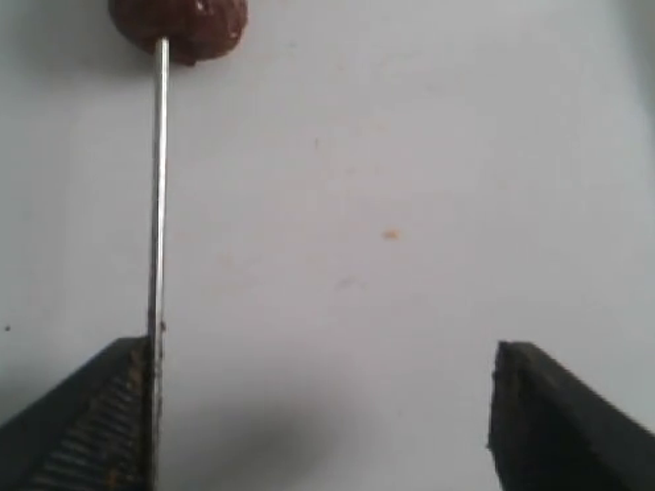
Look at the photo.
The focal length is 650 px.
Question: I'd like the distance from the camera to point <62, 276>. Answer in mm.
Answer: In camera coordinates, point <62, 276> has a depth of 133mm.

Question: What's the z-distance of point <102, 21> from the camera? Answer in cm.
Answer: Relative to the camera, point <102, 21> sits at a depth of 13.5cm.

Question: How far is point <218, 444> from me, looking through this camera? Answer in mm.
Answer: The distance between the lens and point <218, 444> is 139mm.

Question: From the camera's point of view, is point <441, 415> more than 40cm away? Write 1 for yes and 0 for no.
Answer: 0

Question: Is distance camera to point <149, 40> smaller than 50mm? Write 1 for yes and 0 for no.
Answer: 0

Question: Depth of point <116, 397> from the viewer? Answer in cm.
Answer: The distance from the camera to point <116, 397> is 9.9cm.

